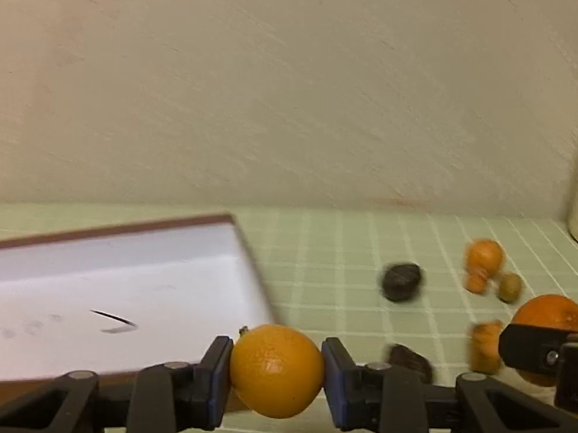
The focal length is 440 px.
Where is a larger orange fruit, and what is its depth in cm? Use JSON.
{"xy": [278, 371], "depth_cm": 13.0}
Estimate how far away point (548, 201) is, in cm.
52.7
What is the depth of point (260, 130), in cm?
53.2
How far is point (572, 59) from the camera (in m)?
0.439
